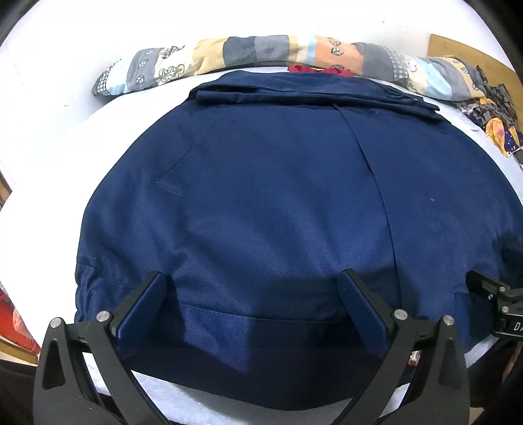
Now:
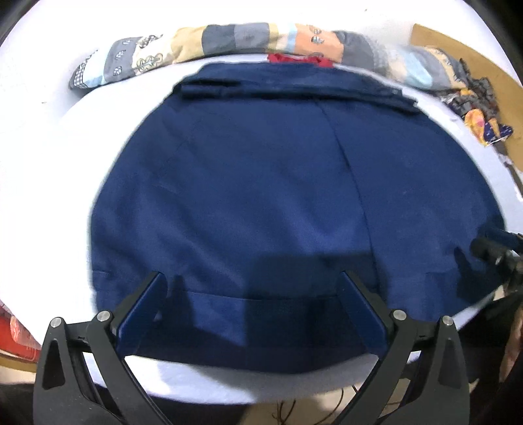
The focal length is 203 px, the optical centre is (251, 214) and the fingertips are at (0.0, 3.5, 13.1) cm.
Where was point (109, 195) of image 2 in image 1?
[108, 191]
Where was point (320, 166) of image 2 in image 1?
[339, 170]
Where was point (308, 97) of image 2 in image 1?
[327, 104]
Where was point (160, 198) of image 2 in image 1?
[161, 199]
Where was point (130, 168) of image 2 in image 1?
[134, 167]
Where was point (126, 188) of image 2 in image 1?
[127, 186]
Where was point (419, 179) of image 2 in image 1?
[446, 186]
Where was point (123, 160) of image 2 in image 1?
[127, 159]
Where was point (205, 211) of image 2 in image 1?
[209, 215]
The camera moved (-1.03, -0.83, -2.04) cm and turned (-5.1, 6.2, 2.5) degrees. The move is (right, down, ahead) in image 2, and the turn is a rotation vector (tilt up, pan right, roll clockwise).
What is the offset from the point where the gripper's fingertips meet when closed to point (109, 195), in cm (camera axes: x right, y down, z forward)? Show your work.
Same point in image 1: (108, 191)
Lens distortion: significant, but it mostly cancels in the depth
With the camera's turn undone = (108, 191) rotated by (5.1, -6.2, -2.5) degrees = (69, 177)
Parallax in x = 69 - 109 = -40 px
Pixels from centre = 69 - 251 = -182 px
Depth = (focal length · move right - pixels from centre · move ahead) / parallax = (203 · (-1.03) - (-182) · (-2.04)) / (-40) = (-209.09 - 371.28) / (-40) = -580.37 / (-40) = 14.5 cm
Right of the camera ≈ -12.5 cm
Down from the camera ≈ -1.6 cm
Offset = (right, down, depth) - fingertips = (-12.5, -1.6, 14.5) - (0.0, 3.5, 13.1) = (-12.5, -5.1, 1.4) cm
Between the fingers? no
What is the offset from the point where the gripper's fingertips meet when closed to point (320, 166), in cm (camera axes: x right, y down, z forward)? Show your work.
Same point in image 1: (339, 170)
Lens distortion: small
With the camera's turn undone = (339, 170) rotated by (5.1, -6.2, -2.5) degrees = (313, 149)
Parallax in y = 149 - 166 = -17 px
Pixels from centre = 149 - 214 = -65 px
Depth = (focal length · move down - pixels from centre · move ahead) / parallax = (203 · (-0.83) - (-65) · (-2.04)) / (-17) = (-168.49 - 132.6) / (-17) = -301.09 / (-17) = 17.7 cm
Right of the camera ≈ 6.4 cm
Down from the camera ≈ -4.4 cm
Offset = (right, down, depth) - fingertips = (6.4, -4.4, 17.7) - (0.0, 3.5, 13.1) = (6.4, -7.9, 4.6) cm
Between the fingers? no
